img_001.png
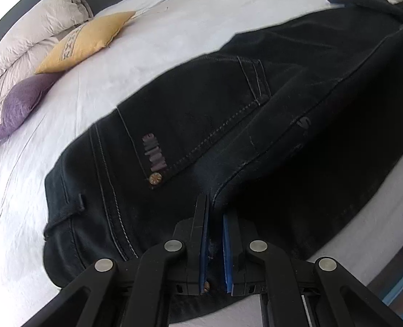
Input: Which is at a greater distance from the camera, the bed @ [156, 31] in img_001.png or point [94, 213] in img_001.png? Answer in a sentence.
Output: In terms of distance to the camera, between the bed @ [156, 31] in img_001.png and point [94, 213] in img_001.png the larger belongs to the bed @ [156, 31] in img_001.png.
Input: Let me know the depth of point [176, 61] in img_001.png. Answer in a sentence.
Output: The distance between the camera and point [176, 61] in img_001.png comes out to 40.5 cm.
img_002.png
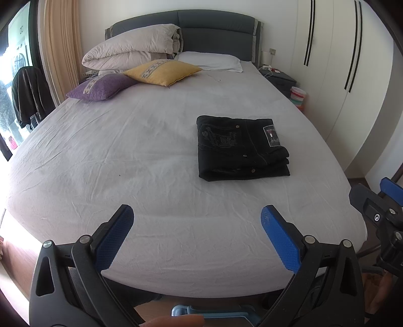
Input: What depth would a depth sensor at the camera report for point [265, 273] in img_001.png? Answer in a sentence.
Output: The depth of point [265, 273] in img_001.png is 6.8 cm.
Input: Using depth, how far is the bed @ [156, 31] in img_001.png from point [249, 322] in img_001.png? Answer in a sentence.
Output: Going straight from the bed @ [156, 31] in img_001.png to point [249, 322] in img_001.png covers 75.9 cm.
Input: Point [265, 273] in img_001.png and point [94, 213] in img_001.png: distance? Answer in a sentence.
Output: Point [94, 213] in img_001.png lies at a distance from point [265, 273] in img_001.png of about 14.8 cm.
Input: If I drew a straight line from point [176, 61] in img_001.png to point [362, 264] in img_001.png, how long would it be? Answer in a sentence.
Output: The real-world distance between point [176, 61] in img_001.png and point [362, 264] in img_001.png is approximately 43.2 cm.
